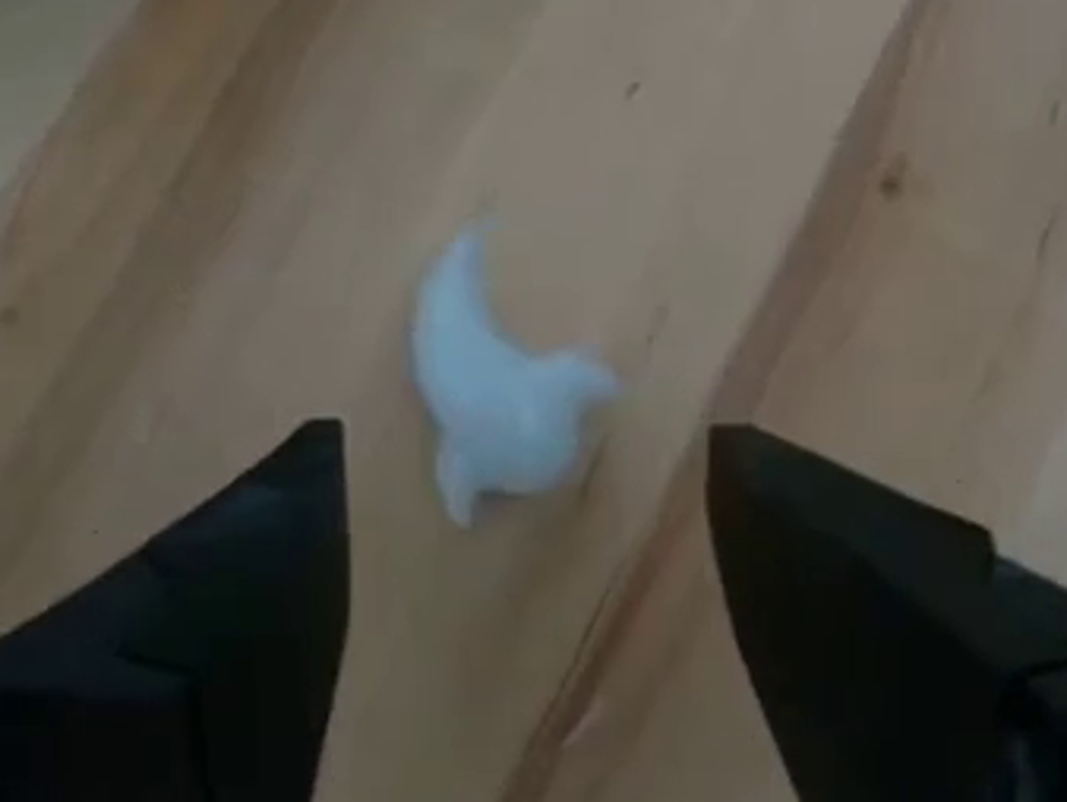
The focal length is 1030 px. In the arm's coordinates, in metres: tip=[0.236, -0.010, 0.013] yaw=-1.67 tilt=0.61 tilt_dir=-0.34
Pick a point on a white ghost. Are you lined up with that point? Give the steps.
White ghost: at (509, 399)
Where the gripper would land, going straight down: (509, 494)
Gap right in the image ≈ 0.000 m
Gap up in the image ≈ 0.012 m
Image right, in the arm's axes = (cos(yaw), sin(yaw)) = (cos(-1.67), sin(-1.67)) = (-0.099, -0.995)
Image up, in the arm's axes = (-sin(yaw), cos(yaw)) = (0.995, -0.099)
Move = gap right × image right + gap up × image up = 0.000 × (-0.099, -0.995) + 0.012 × (0.995, -0.099) = (0.012, -0.001) m
Target = tip + move = (0.236, -0.010) + (0.012, -0.001) = (0.248, -0.011) m
Distance to move = √(0.012² + (-0.001)²) = 0.012 m
Lined up (within 0.02 m)? 0.012 < 0.02, so yes
